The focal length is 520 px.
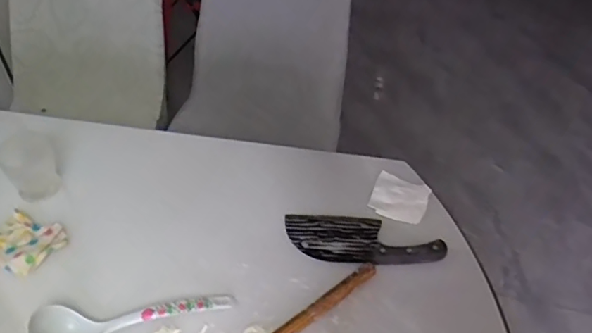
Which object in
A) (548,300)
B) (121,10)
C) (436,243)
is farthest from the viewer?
(548,300)

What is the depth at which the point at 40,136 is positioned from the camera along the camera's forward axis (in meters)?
0.870

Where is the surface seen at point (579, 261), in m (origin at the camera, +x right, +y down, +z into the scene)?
(0.953, 0.318, 1.802)

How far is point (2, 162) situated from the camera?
2.711ft

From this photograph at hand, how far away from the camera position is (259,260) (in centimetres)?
83.0

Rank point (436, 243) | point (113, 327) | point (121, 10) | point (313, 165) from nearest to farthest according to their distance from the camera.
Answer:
point (113, 327) < point (436, 243) < point (313, 165) < point (121, 10)

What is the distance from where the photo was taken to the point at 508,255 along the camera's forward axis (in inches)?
70.22

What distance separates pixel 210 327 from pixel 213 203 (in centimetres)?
22.9

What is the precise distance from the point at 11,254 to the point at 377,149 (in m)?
1.642

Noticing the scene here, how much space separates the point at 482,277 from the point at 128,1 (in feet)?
3.622

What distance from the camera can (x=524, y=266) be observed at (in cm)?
176.8

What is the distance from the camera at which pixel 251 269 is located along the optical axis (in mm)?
820

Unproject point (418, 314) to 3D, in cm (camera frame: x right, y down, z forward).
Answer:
(17.9, 21.6, 78.4)

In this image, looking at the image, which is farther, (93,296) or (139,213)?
(139,213)

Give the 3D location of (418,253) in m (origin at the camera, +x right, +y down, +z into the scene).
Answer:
(0.188, 0.133, 0.819)

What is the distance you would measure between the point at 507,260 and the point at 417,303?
1119mm

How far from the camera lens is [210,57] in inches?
59.10

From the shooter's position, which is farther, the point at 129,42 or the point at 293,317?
the point at 129,42

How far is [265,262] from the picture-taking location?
82.6 centimetres

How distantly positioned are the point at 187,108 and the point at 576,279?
1.366 metres

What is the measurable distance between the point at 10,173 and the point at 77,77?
2.359 feet

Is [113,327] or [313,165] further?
[313,165]

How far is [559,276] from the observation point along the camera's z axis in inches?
69.23
